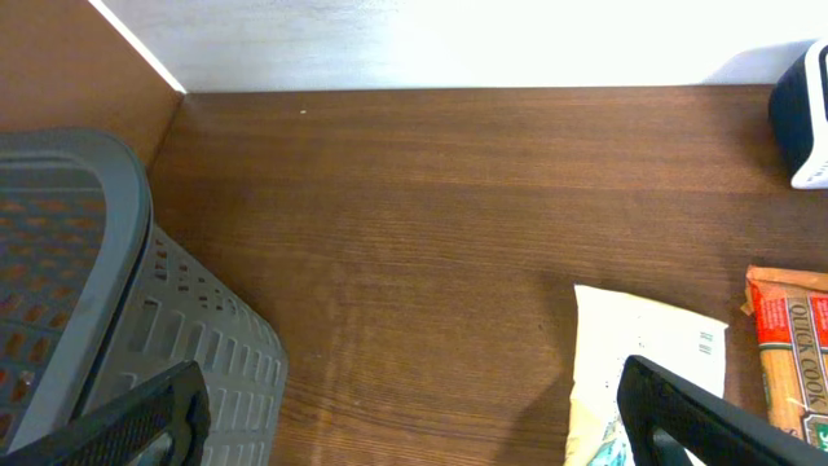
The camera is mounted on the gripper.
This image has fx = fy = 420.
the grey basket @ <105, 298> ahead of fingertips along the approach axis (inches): 2.8
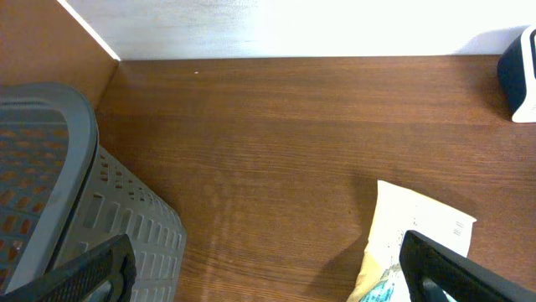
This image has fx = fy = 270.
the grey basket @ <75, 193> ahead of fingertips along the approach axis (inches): 2.9
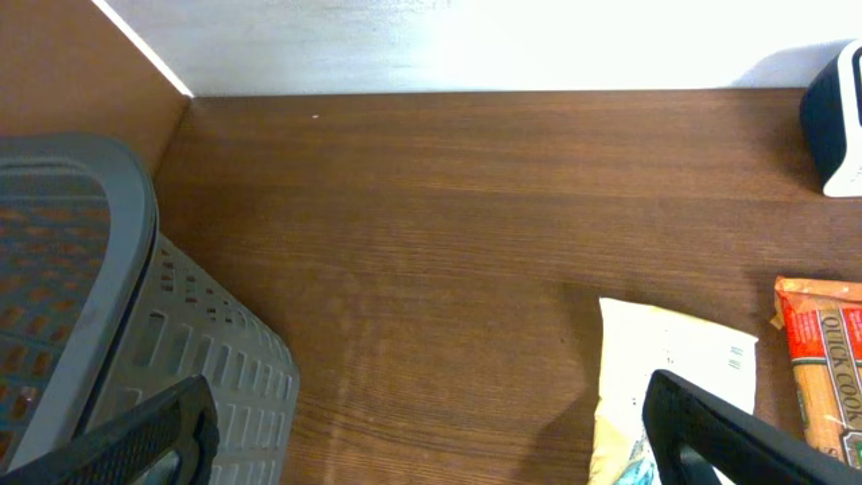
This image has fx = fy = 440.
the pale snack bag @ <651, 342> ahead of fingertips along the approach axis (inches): 8.3
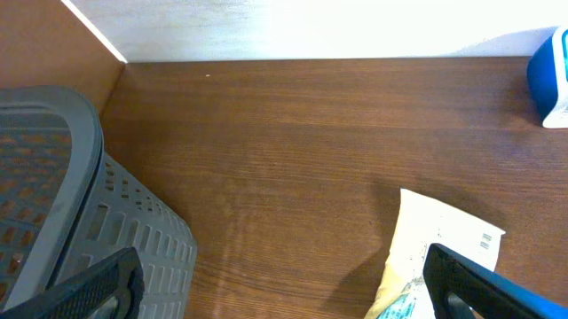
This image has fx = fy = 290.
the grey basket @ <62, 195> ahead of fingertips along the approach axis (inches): 3.0
